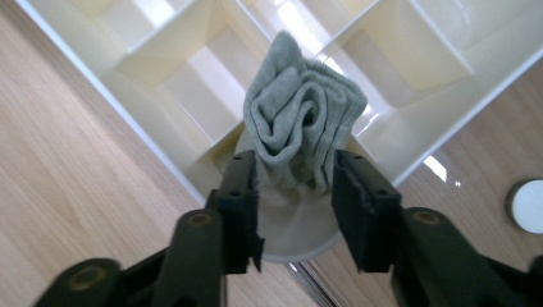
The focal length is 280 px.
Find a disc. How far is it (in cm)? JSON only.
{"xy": [528, 205], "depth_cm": 18.1}
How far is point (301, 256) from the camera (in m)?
0.096
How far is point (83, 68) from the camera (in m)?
0.098
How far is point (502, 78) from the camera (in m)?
0.109
